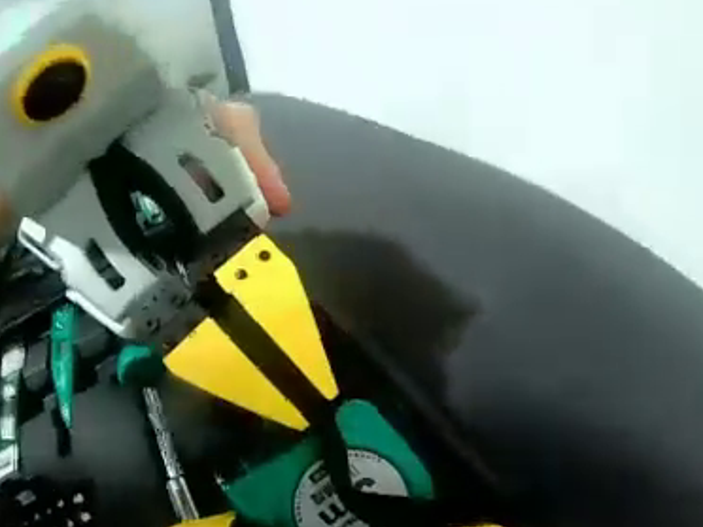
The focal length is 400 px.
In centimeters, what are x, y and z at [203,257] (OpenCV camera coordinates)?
(-4.9, -0.3, 12.6)

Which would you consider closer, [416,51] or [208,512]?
[208,512]

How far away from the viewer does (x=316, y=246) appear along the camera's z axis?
0.826ft

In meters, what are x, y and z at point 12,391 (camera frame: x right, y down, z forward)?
(-0.197, 0.063, 0.159)

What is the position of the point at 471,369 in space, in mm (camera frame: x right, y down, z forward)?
(53, 45, 164)

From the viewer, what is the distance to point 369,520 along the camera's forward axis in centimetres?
9.8

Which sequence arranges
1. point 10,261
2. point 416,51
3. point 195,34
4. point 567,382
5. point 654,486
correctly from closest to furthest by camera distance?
point 654,486
point 567,382
point 10,261
point 416,51
point 195,34

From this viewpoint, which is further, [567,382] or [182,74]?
[182,74]

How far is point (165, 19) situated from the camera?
0.786m

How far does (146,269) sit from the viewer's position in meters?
0.121

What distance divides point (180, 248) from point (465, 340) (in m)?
0.129

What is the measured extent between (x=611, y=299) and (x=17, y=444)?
1.093 ft

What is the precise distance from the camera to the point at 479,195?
0.312 m

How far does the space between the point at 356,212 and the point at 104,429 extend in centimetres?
21.6

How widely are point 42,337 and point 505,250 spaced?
0.995 feet

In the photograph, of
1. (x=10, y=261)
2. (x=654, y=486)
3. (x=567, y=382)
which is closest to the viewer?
(x=654, y=486)

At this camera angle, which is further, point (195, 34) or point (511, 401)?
point (195, 34)

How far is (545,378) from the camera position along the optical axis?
0.155m

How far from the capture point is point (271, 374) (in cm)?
12.1

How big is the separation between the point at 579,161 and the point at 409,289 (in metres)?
0.212

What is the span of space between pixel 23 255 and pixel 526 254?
0.434m

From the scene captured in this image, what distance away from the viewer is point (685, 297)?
19.9 cm

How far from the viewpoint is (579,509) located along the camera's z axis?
104 mm
